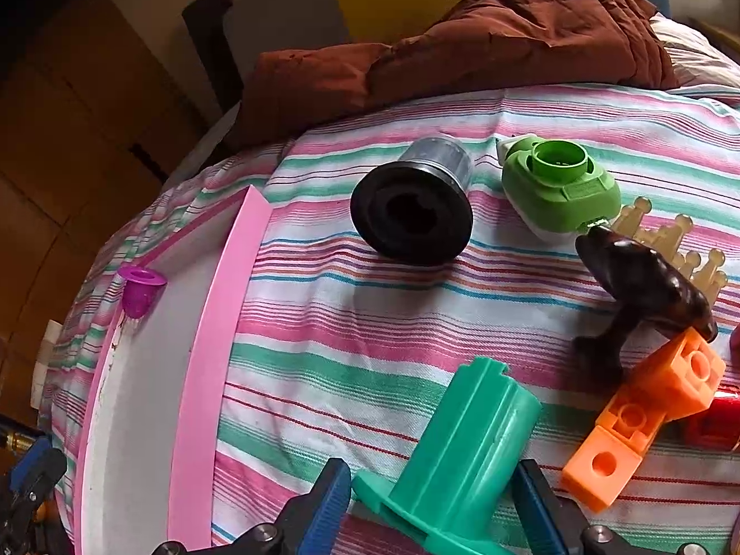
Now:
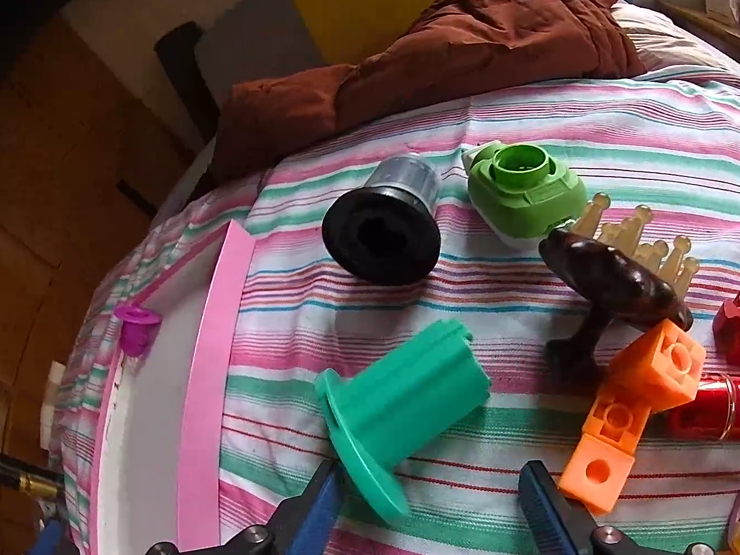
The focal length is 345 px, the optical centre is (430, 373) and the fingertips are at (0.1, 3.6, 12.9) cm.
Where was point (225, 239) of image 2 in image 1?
[242, 206]
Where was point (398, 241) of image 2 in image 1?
[428, 221]
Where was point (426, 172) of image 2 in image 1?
[460, 156]
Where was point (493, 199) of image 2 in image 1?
[528, 190]
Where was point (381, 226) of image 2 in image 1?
[414, 203]
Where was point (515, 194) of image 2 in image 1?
[553, 187]
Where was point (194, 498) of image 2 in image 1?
[190, 468]
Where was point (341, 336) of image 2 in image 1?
[360, 312]
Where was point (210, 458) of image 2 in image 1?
[209, 430]
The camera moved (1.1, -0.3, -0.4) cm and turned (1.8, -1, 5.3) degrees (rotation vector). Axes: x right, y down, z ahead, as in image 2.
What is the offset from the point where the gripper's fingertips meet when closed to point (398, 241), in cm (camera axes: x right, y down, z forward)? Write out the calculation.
Same point in image 1: (428, 221)
Lens distortion: small
Without the rotation = (428, 221) rotated by (-1.8, 1, -5.3) degrees = (421, 234)
Shift in x = 421 - 398 = 23 px
Pixels from centre = 421 - 430 = -9 px
Depth = (focal length × move right - pixels from centre × move ahead) / shift = (345 × 1.1 - (-9) × (-0.4)) / 23 = (379.5 - 3.6) / 23 = 375.9 / 23 = 16.3 cm
Right of the camera ≈ -1.6 cm
Down from the camera ≈ -6.6 cm
From the fingertips = (right, down, depth) - fingertips = (-1.6, -6.6, 16.3) - (0.1, 3.6, 12.9) = (-1.7, -10.2, 3.4) cm
Between the fingers? no
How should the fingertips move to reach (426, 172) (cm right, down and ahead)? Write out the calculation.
Same point in image 1: (460, 156)
Lens distortion: too large to triangulate
Estimated depth ≈ 16.3 cm
Right of the camera ≈ -0.2 cm
Down from the camera ≈ -10.8 cm
From the fingertips = (right, down, depth) - fingertips = (-0.2, -10.8, 16.3) - (0.1, 3.6, 12.9) = (-0.3, -14.4, 3.4) cm
Between the fingers? no
